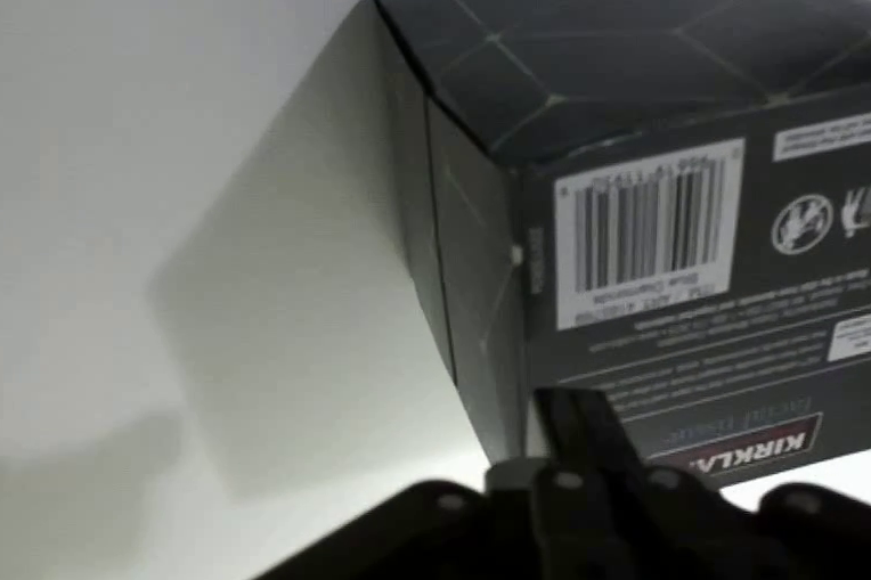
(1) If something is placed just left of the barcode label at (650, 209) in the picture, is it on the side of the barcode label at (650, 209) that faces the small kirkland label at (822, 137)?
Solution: no
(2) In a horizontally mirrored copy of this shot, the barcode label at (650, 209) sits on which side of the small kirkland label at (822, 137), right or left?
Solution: right
